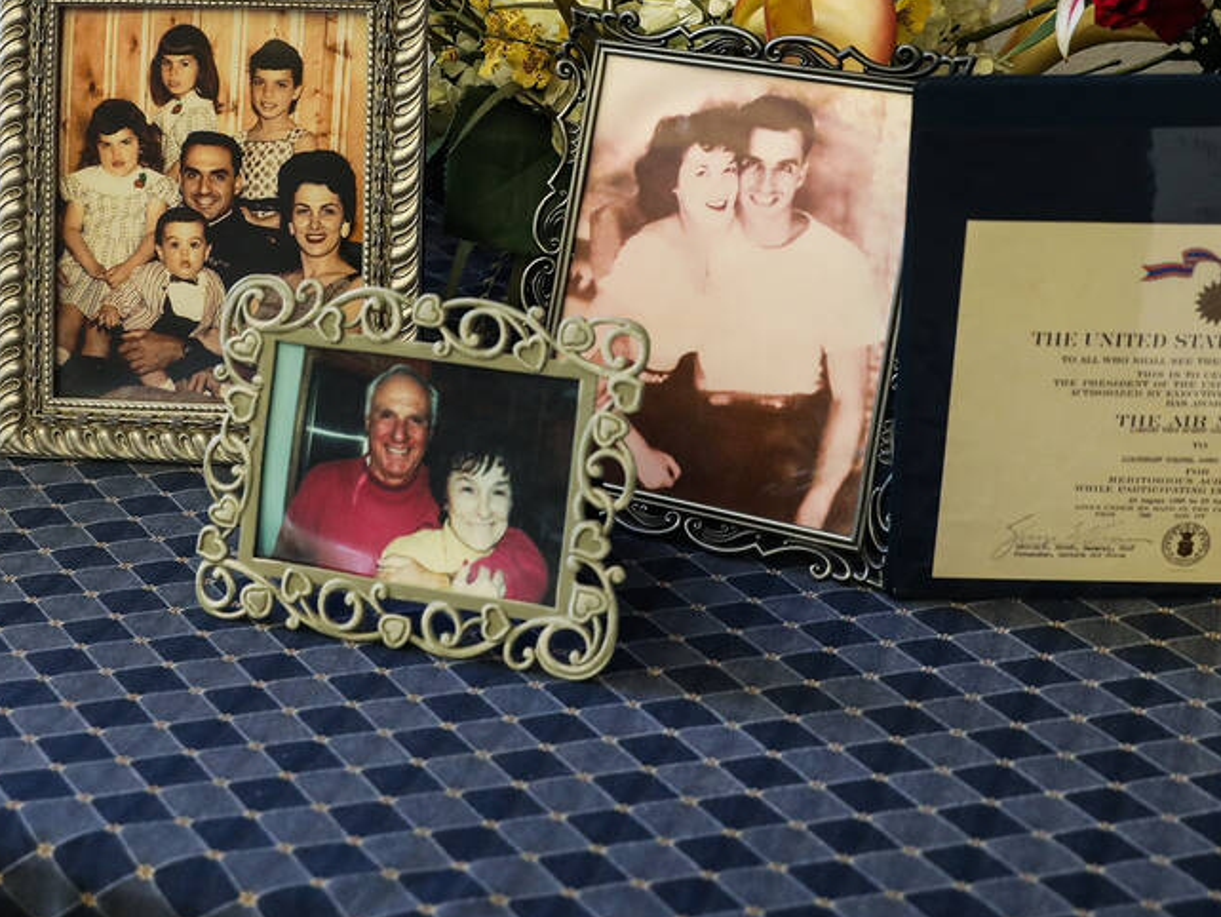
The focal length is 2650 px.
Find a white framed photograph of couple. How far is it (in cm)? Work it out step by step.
Position in the image: (746, 288)
Edge pixels: (714, 40), (792, 552)
Apparent size = √((792 − 714)² + (552 − 40)²) = 518 px
Actual size ≈ 25.3 cm
Distance = focal length × actual size / apparent size = 2650 × 25.3 / 518 = 129.4 cm
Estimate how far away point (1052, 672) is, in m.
1.214
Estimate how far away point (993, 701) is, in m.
1.196
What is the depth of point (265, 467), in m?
1.253
